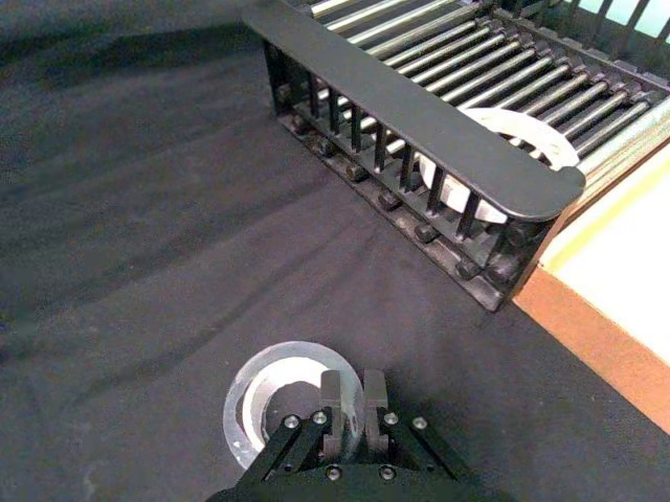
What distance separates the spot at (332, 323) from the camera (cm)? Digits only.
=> 21.5
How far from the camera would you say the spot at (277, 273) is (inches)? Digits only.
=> 9.2
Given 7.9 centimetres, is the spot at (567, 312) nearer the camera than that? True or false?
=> False.
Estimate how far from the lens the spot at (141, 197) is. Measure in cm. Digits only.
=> 27.6
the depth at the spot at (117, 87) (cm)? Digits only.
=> 35.6
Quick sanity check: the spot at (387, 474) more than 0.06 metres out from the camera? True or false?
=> True.
